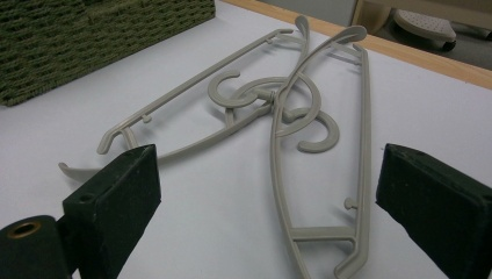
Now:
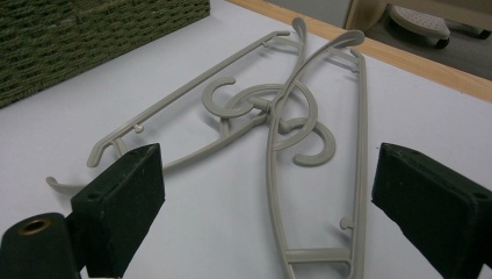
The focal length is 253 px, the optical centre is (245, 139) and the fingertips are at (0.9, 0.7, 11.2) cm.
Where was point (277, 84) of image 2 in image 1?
[281, 77]
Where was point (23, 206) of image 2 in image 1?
[37, 190]
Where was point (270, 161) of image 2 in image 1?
[274, 146]
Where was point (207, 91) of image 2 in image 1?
[212, 83]
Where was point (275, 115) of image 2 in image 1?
[279, 104]
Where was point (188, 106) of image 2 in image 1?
[194, 98]
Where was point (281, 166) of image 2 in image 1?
[285, 153]
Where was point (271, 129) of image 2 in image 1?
[275, 118]
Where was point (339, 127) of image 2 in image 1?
[342, 116]
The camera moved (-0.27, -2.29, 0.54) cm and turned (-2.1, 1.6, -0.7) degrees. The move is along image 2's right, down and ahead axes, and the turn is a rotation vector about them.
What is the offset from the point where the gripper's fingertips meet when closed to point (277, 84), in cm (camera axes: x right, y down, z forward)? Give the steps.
In image 1: (281, 77)
Lens distortion: small
Corrected for the turn = (281, 77) rotated by (2.1, -1.6, 0.7) degrees = (275, 68)
Disparity in y = 68 − 84 = -16 px
Pixels from centre = 68 − 139 = -71 px
Depth = (focal length × move down − pixels from centre × move ahead) ÷ disparity = (253 × (-2.29) − (-71) × 0.54) ÷ (-16) = (-579.37 − (-38.34)) ÷ (-16) = -541.03 ÷ (-16) = 33.8 cm
Right of the camera = (x − centre x) × depth ÷ focal length = (277 − 245) × 33.8 ÷ 253 = 4.3 cm
Down from the camera = (y − centre y) × depth ÷ focal length = (84 − 139) × 33.8 ÷ 253 = -7.3 cm
Offset = (right, down, depth) − fingertips = (4.3, -7.3, 33.8) − (0.9, 0.7, 11.2) = (3.4, -8.0, 22.6) cm
Between the fingers? no
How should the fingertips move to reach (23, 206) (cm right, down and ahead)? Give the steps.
In image 1: (37, 190)
Lens distortion: small
Corrected for the turn = (37, 190) rotated by (2.1, -1.6, 0.7) degrees = (26, 179)
Disparity in y = 179 − 206 = -27 px
Pixels from centre = 179 − 139 = 40 px
Depth = (focal length × move down − pixels from centre × move ahead) ÷ disparity = (253 × (-2.29) − 40 × 0.54) ÷ (-27) = (-579.37 − 21.6) ÷ (-27) = -600.97 ÷ (-27) = 22.3 cm
Right of the camera ≈ -19.7 cm
Down from the camera ≈ 6.0 cm
Offset = (right, down, depth) − fingertips = (-19.7, 6.0, 22.3) − (0.9, 0.7, 11.2) = (-20.6, 5.3, 11.1) cm
Between the fingers? no
